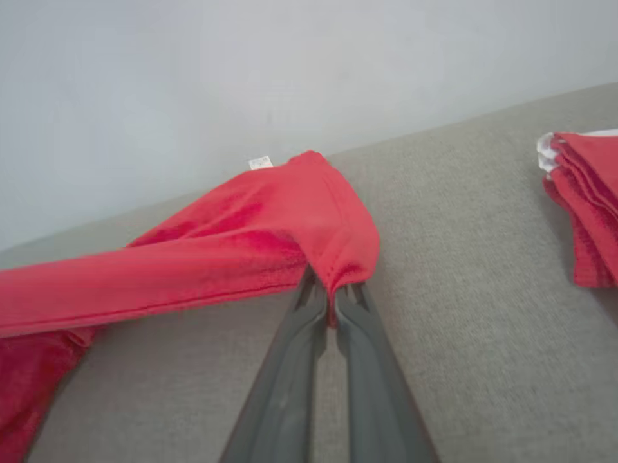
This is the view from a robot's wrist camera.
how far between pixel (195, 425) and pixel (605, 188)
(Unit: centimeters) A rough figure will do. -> 26 cm.
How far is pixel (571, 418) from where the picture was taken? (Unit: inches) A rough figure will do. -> 5 in.
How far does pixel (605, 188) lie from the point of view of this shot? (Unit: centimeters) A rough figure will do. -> 15 cm.
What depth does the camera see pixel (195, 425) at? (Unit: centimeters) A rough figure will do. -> 18 cm.
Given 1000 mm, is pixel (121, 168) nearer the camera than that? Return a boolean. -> True
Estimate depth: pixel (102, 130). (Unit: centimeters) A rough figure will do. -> 54 cm.
